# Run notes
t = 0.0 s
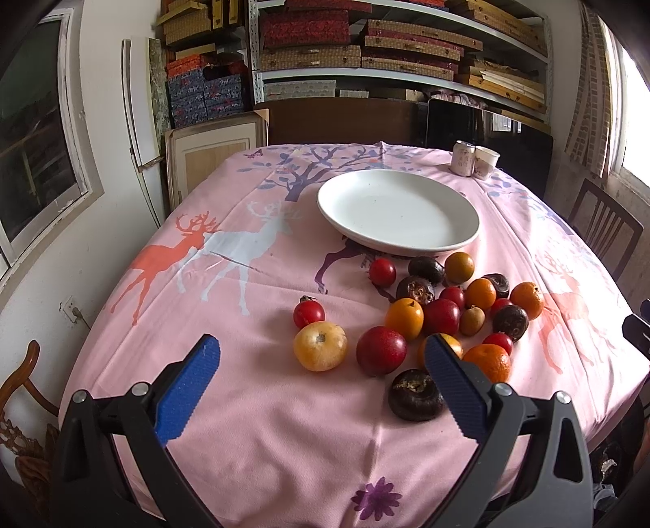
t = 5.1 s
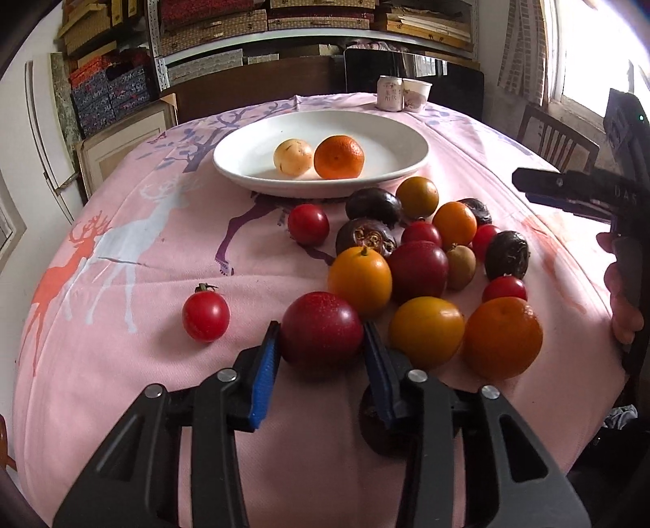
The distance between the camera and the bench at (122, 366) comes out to 114 mm.
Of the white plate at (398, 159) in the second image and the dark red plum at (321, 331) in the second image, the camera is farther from the white plate.
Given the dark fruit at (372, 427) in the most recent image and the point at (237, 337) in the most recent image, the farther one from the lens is the point at (237, 337) in the most recent image.
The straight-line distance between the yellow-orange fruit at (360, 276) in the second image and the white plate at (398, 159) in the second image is 220 mm.
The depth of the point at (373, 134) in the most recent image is 325 mm.
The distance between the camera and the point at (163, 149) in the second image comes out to 410 mm.
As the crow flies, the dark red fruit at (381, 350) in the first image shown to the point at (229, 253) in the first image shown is 234 mm.
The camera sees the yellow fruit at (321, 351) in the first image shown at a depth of 182 mm.
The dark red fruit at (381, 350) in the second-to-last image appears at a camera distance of 177 mm.
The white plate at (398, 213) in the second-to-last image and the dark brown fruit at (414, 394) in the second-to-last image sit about 294 mm from each other.
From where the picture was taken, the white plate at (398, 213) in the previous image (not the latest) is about 383 mm away.
